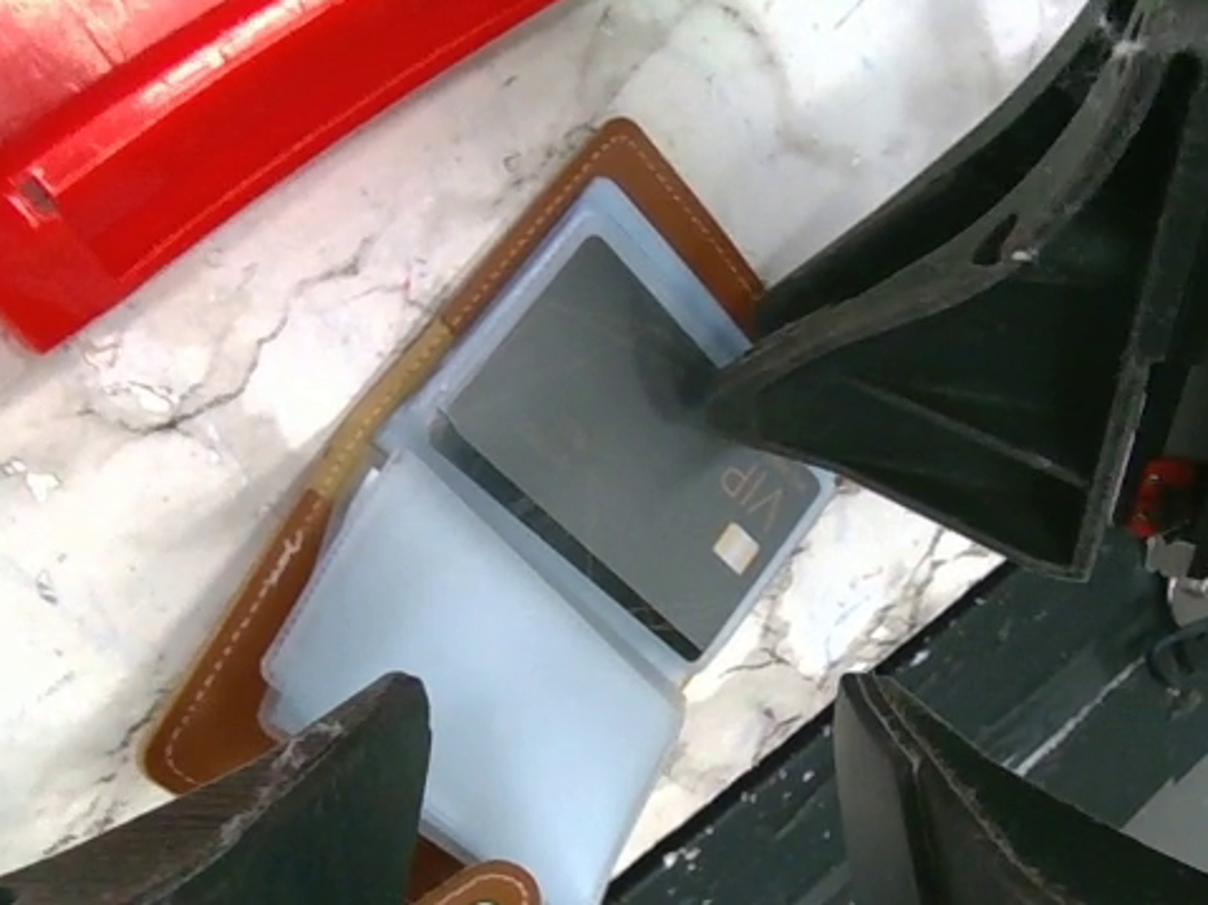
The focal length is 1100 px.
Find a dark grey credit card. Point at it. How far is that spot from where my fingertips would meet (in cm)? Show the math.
Where the fingertips would meet: pixel (635, 698), depth ≈ 14.9 cm
Dark grey credit card: pixel (667, 507), depth ≈ 24.2 cm
Forward = object depth - fingertip depth = 24.2 - 14.9 = 9.3 cm
Right of the fingertips ≈ 0.2 cm
Down from the fingertips ≈ -3.0 cm
Total distance = √(forward² + right² + down²) = √(9.3² + 0.2² + (-3.0)²) = 9.8 cm
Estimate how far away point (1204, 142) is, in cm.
13.2
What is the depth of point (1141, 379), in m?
0.161
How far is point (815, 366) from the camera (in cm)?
20.0
